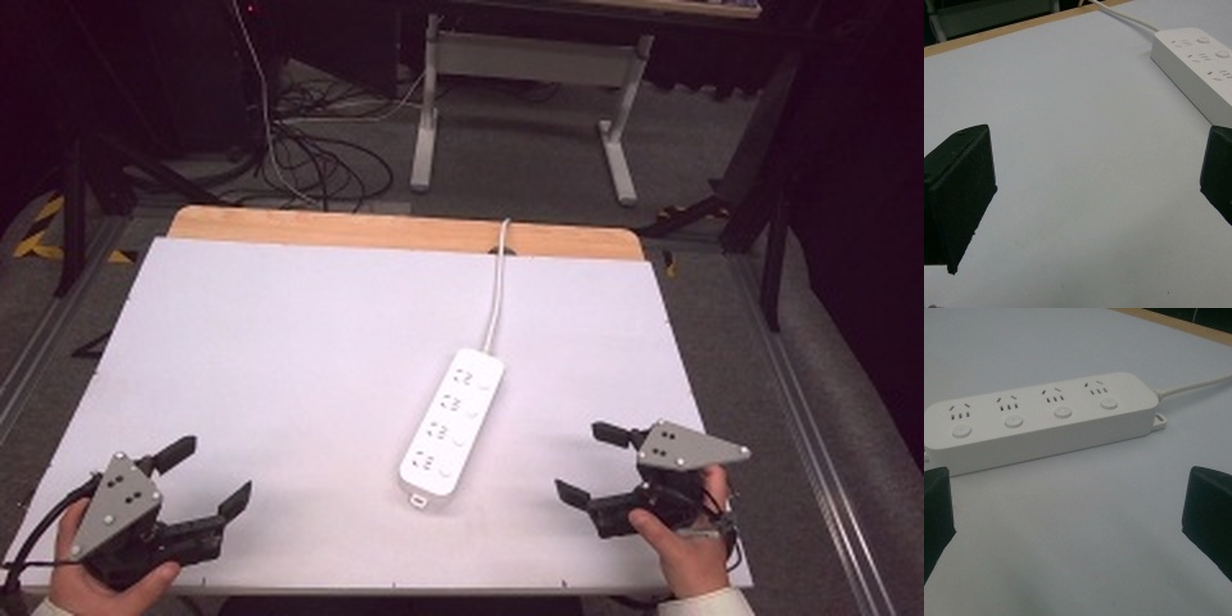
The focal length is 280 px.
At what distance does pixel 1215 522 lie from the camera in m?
0.090

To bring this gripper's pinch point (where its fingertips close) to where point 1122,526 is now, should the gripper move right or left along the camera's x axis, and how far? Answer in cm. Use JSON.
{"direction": "right", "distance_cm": 3.7}

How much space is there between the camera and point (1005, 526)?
18.9 cm

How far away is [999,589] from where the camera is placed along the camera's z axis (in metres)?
0.159

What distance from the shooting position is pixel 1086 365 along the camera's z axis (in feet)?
1.178

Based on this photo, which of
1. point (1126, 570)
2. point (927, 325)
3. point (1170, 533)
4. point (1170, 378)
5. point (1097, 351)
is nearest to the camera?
point (1126, 570)

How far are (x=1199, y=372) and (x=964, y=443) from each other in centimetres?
28.9

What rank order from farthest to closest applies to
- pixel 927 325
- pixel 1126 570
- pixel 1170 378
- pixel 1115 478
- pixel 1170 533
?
pixel 927 325, pixel 1170 378, pixel 1115 478, pixel 1170 533, pixel 1126 570

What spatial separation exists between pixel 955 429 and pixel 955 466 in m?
0.029

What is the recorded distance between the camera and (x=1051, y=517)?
0.198 metres

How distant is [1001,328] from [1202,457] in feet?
1.194

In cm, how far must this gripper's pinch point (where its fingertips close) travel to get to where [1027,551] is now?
8.6

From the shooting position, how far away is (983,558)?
0.171 meters

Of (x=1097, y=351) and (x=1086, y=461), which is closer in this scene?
(x=1086, y=461)

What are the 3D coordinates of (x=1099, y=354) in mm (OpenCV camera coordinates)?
(26, -144, 381)

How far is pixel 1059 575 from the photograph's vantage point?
169mm

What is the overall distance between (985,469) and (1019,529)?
2.51 inches

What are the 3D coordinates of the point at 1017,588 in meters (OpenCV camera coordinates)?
(-0.036, 0.075, 0.161)

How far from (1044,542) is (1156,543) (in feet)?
0.243

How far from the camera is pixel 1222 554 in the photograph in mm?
88

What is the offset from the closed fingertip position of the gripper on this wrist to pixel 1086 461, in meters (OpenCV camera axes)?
(0.014, -0.009, 0.128)

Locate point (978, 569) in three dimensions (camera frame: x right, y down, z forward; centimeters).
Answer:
(-6.2, 6.7, 16.7)

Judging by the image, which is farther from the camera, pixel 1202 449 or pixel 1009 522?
pixel 1202 449

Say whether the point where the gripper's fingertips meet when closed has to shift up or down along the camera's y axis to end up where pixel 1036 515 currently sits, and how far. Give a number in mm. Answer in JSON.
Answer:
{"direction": "down", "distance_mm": 30}

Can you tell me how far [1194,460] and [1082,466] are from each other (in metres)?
0.094

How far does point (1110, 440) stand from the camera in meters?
0.254

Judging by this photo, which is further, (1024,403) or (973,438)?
(1024,403)
